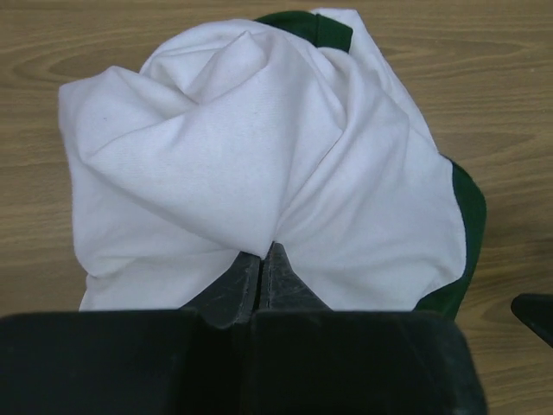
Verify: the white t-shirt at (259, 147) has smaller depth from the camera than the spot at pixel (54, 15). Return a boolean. true
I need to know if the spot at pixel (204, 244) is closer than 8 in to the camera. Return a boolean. true
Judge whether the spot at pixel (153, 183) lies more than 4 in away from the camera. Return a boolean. true
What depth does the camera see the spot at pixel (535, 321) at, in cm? 16.7 cm
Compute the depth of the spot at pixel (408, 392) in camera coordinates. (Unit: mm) 31 mm
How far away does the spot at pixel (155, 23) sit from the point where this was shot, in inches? 9.4 in
